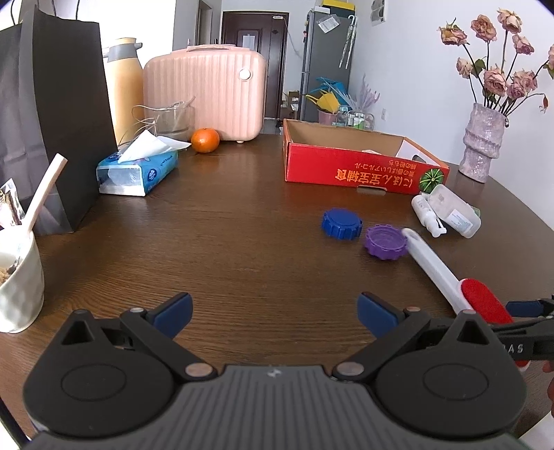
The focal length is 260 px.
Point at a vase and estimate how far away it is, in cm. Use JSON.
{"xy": [485, 127], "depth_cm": 53.4}
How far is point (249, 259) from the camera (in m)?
0.279
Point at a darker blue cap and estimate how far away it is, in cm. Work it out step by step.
Pixel: (341, 224)
Opposite edges: (322, 220), (361, 227)
Size in pixels = sqrt((361 - 322)^2 + (227 - 220)^2) = 40 px
Real size: about 5.1 cm
Depth = focal length * real size / size in pixels = 260 * 5.1 / 40 = 33.1 cm
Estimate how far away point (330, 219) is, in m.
0.326
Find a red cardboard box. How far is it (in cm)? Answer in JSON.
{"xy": [320, 153], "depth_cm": 41.2}
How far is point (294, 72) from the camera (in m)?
4.078
